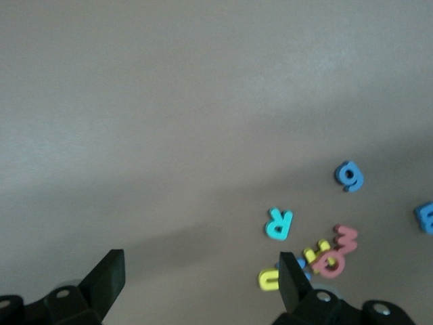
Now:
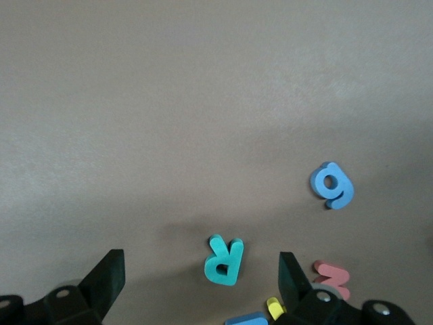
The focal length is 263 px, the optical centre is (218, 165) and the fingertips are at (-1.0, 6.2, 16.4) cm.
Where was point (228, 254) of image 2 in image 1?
[282, 220]
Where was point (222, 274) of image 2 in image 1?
[278, 232]
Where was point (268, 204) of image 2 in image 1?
[308, 188]
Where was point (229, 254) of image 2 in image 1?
[283, 220]
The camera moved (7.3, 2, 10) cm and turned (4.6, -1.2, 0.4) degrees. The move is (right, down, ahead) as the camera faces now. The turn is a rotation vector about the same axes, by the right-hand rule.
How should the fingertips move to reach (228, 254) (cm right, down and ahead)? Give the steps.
Match in image 1: (282, 220)
Lens distortion: small
With the camera's turn undone = (282, 220) rotated by (-4.6, 1.2, -0.4) degrees = (290, 242)
Parallax in x = 290 - 228 = 62 px
Pixels from centre = 290 - 218 = 72 px
Depth = (focal length × move right - pixels from centre × move ahead) / parallax = (263 × 7.3 - 72 × 10) / 62 = (1919.9 - 720) / 62 = 1199.9 / 62 = 19.4 cm
Right of the camera = (x - centre x) × depth / focal length = (228 - 218) × 19.4 / 263 = 0.7 cm
Down from the camera = (y - centre y) × depth / focal length = (254 - 165) × 19.4 / 263 = 6.6 cm
From the fingertips = (right, down, depth) - fingertips = (0.7, 6.6, 19.4) - (-1.0, 6.2, 16.4) = (1.7, 0.4, 3.0) cm
Would the fingertips close on that exact spot? no
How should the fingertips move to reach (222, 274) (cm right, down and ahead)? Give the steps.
Match in image 1: (278, 232)
Lens distortion: small
With the camera's turn undone = (278, 232) rotated by (-4.6, 1.2, -0.4) degrees = (286, 255)
Parallax in x = 286 - 222 = 64 px
Pixels from centre = 286 - 218 = 68 px
Depth = (focal length × move right - pixels from centre × move ahead) / parallax = (263 × 7.3 - 68 × 10) / 64 = (1919.9 - 680) / 64 = 1239.9 / 64 = 19.4 cm
Right of the camera = (x - centre x) × depth / focal length = (222 - 218) × 19.4 / 263 = 0.3 cm
Down from the camera = (y - centre y) × depth / focal length = (274 - 165) × 19.4 / 263 = 8.0 cm
From the fingertips = (right, down, depth) - fingertips = (0.3, 8.0, 19.4) - (-1.0, 6.2, 16.4) = (1.3, 1.8, 3.0) cm
Would the fingertips close on that exact spot? no
